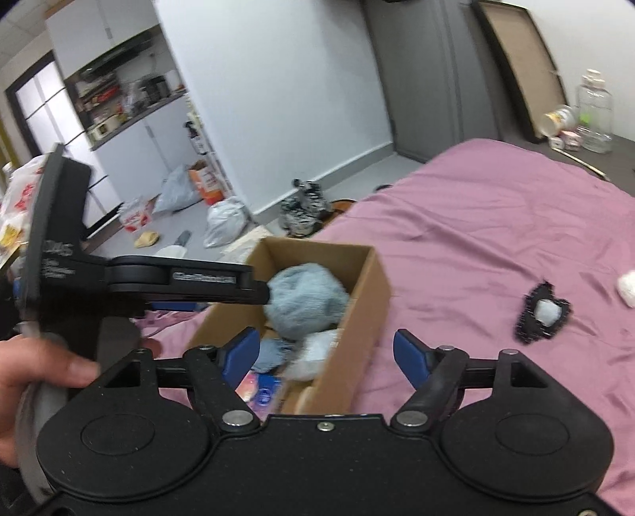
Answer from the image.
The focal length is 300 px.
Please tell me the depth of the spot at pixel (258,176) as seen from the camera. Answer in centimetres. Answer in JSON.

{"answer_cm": 133.8}

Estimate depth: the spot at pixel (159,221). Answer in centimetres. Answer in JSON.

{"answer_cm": 190.8}

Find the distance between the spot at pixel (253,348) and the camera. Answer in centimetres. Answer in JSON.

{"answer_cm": 12.1}

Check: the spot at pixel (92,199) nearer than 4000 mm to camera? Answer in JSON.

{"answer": true}

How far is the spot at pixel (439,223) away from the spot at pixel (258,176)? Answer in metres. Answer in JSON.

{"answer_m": 1.110}

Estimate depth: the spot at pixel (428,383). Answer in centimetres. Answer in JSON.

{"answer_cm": 7.3}

